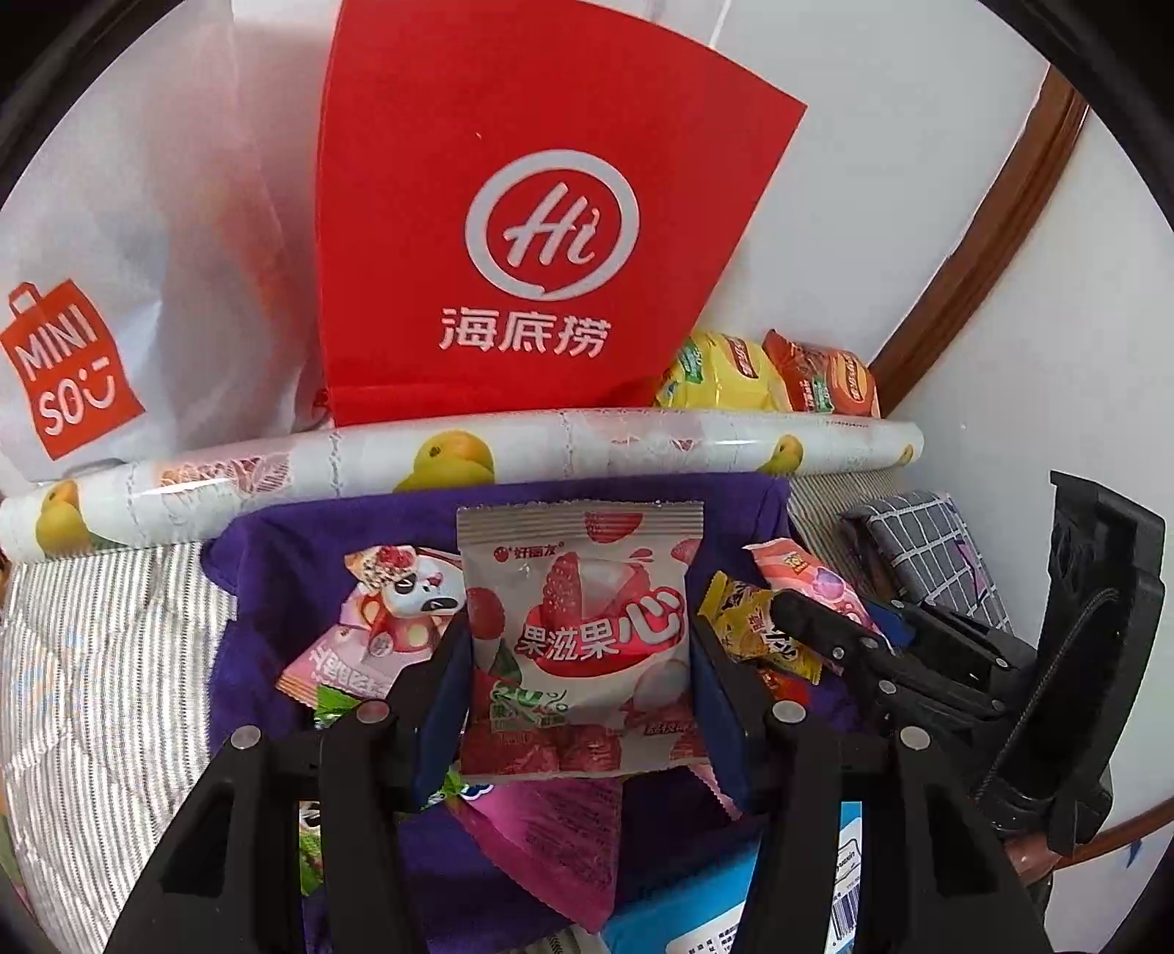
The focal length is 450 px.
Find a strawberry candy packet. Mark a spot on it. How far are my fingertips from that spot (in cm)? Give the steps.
Where the fingertips would meet: pixel (577, 627), depth ≈ 13.1 cm
Strawberry candy packet: pixel (577, 591), depth ≈ 10.9 cm
Ahead = object depth - fingertip depth = 10.9 - 13.1 = -2.2 cm
Right of the fingertips ≈ 0.0 cm
Down from the fingertips ≈ -1.5 cm
Distance = √(ahead² + right² + down²) = √((-2.2)² + 0.0² + (-1.5)²) = 2.7 cm
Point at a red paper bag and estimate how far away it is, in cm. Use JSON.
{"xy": [540, 180], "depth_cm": 16.0}
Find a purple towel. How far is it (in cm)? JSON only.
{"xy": [279, 558], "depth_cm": 17.9}
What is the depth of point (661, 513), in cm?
11.9
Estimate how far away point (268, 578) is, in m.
0.169
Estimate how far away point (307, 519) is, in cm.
19.1
